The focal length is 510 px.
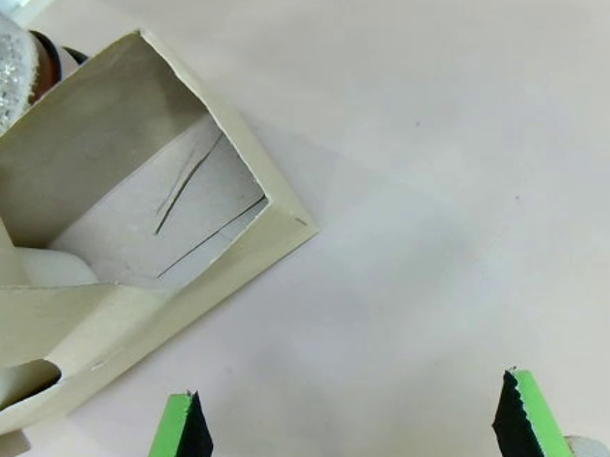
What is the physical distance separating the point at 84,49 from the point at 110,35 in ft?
0.063

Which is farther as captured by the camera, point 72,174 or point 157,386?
point 157,386

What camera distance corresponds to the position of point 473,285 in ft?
0.749

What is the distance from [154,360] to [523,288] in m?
0.189

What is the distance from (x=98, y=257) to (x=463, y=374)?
0.655 feet

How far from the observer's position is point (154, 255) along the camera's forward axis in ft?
0.848

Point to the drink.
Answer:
(7, 73)

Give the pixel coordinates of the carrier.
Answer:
(142, 226)

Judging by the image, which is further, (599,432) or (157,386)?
(157,386)

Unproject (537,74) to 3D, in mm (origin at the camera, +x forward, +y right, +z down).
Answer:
(236, 119, -81)

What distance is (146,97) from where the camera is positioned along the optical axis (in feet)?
0.700

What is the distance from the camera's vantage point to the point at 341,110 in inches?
9.91

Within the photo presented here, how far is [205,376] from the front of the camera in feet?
0.804

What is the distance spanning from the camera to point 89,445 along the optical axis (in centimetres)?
25.2

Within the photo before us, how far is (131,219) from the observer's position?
0.264 m

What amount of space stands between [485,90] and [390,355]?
0.140 meters

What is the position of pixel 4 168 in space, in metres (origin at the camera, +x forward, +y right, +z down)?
(0.190, -0.128, -0.027)

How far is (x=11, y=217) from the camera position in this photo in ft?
0.733

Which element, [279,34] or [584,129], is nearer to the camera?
[584,129]
